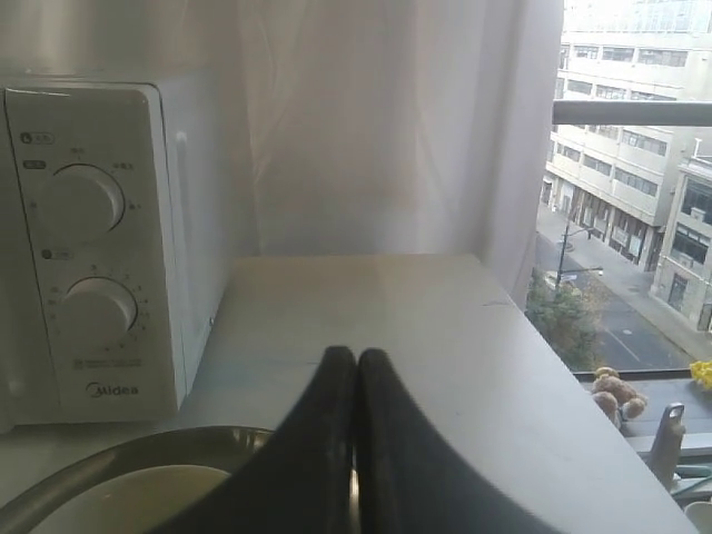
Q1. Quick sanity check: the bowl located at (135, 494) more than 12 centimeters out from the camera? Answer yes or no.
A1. Yes.

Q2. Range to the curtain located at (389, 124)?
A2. Approximately 67.0 centimeters.

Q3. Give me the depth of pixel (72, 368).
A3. Approximately 36.6 centimeters.

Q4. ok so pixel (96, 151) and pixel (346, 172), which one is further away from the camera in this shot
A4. Pixel (346, 172).

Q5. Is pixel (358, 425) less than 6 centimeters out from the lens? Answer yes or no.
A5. No.

